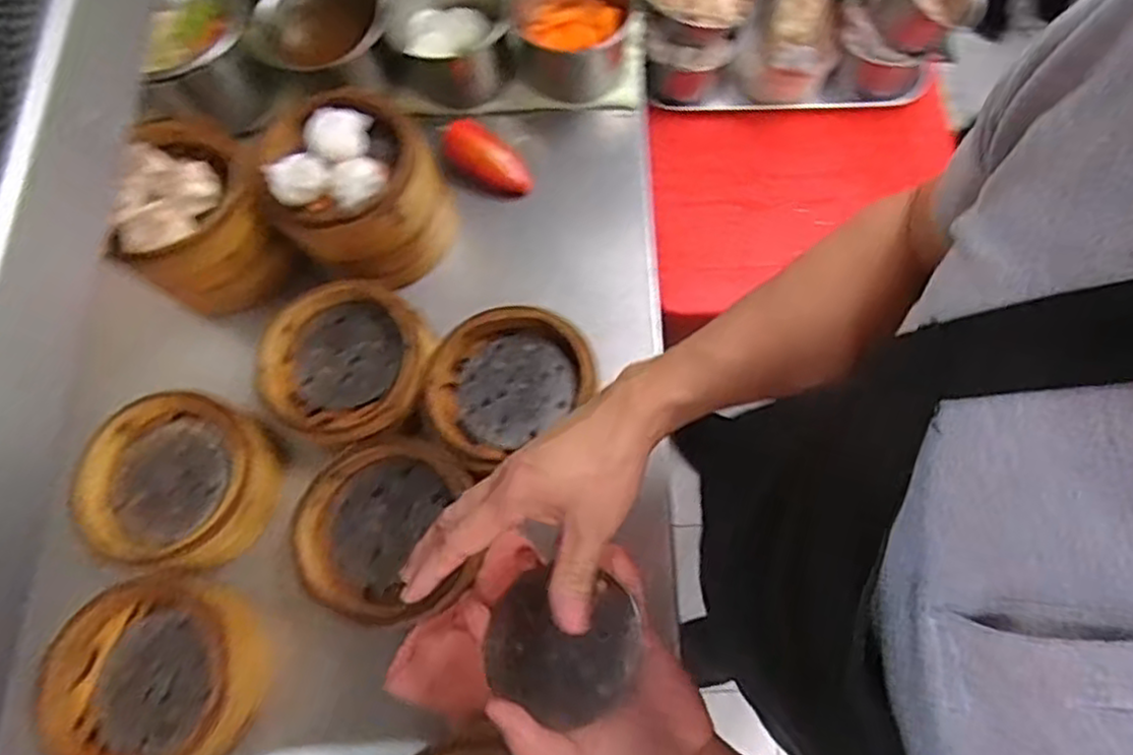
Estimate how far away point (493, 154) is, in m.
0.712
